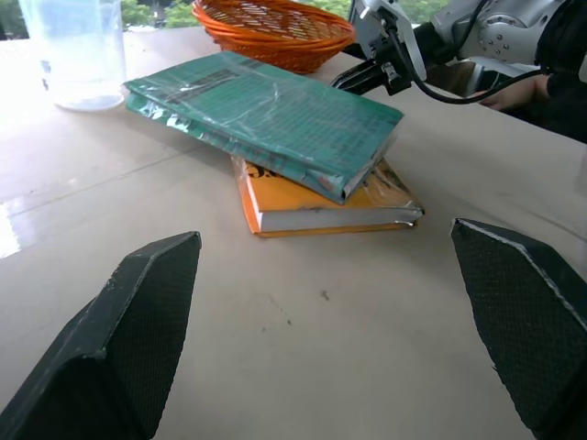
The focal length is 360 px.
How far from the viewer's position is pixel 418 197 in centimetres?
37.3

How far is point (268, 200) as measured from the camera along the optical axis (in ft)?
0.89

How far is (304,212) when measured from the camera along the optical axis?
275 mm

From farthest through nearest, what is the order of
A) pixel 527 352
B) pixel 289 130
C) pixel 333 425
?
1. pixel 289 130
2. pixel 333 425
3. pixel 527 352

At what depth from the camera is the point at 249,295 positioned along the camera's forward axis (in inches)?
9.24

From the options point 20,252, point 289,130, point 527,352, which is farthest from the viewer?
point 289,130

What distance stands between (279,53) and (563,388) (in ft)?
1.74

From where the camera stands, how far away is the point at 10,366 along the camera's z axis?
17.8 centimetres

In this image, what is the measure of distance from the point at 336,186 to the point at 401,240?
8.3cm

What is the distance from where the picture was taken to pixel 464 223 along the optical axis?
0.315 feet

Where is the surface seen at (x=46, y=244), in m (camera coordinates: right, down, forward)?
(-0.168, 0.016, 0.243)

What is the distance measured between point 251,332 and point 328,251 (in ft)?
0.32

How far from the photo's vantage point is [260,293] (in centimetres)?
23.7

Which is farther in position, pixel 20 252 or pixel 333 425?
pixel 20 252

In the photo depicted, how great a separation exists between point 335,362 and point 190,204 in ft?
0.56

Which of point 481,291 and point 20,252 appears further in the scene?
point 20,252

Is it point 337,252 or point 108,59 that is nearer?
point 337,252

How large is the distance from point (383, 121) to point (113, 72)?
294mm

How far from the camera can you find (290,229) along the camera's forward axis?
0.28m

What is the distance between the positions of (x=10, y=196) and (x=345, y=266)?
0.856 ft

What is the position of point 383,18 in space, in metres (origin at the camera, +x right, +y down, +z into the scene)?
(0.088, -0.200, 0.352)

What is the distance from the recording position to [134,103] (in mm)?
335

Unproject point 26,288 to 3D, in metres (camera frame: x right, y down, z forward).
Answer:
(-0.160, 0.040, 0.213)
